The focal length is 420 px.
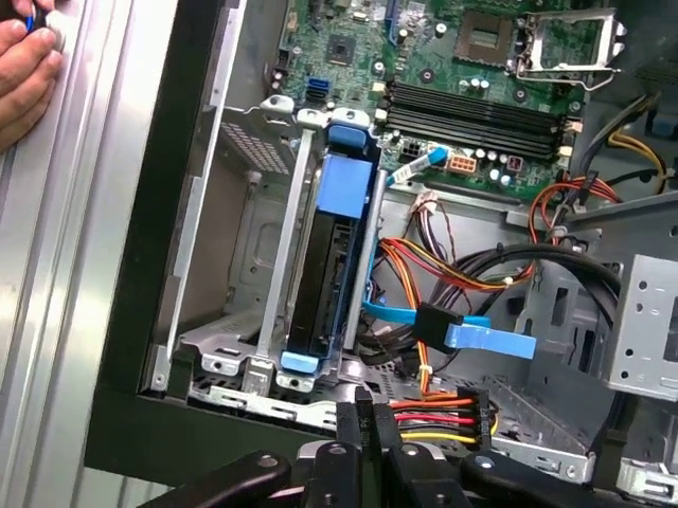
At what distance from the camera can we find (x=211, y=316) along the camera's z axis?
0.984 ft

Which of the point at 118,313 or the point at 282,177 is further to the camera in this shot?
the point at 282,177

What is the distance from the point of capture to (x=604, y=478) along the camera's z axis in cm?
17.6

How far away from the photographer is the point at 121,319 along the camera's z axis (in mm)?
176

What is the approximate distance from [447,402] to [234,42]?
0.584 ft

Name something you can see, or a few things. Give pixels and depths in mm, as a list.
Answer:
- disk (331, 266): 196 mm
- power connector (484, 419): 161 mm

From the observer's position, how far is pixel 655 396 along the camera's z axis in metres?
0.18

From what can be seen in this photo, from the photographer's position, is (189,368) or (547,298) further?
(547,298)

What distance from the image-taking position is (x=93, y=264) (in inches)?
14.01

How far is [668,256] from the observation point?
20.8cm

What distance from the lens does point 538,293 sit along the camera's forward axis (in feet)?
0.94

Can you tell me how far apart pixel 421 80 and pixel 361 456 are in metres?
0.30

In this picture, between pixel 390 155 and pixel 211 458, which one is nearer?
pixel 211 458

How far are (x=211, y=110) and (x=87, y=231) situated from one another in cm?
24.0

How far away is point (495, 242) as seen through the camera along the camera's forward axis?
34.1 cm

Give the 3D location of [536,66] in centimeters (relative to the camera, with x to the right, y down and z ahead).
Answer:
(15.3, -15.0, 32.2)

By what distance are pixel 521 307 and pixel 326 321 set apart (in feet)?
0.69

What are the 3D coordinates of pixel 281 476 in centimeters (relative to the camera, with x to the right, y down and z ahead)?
(-1.4, 5.2, 10.0)
